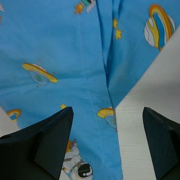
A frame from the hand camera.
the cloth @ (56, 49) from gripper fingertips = 134 mm
